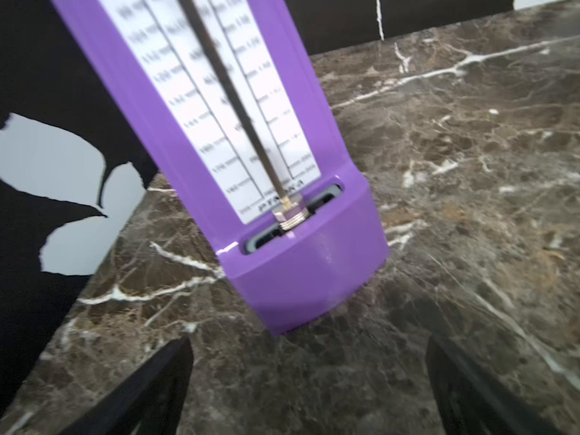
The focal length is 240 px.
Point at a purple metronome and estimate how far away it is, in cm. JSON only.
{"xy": [299, 271], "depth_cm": 12.1}
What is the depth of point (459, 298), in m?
0.14
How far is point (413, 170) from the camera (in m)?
0.20
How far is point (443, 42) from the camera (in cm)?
28.8
